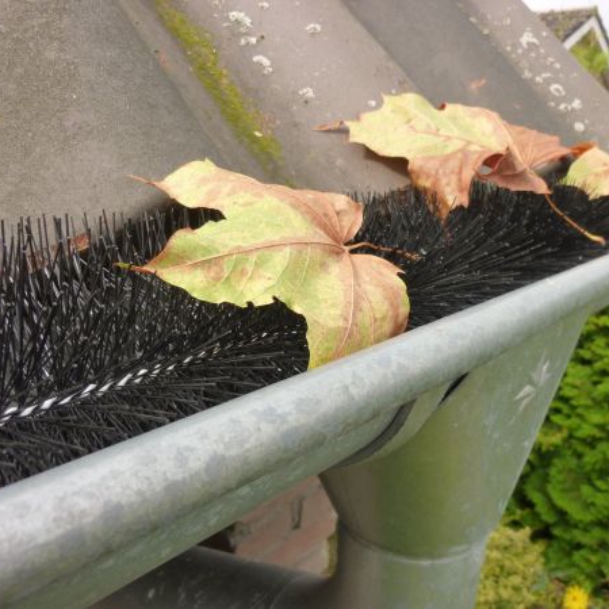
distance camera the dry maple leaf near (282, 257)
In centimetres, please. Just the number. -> 41.5
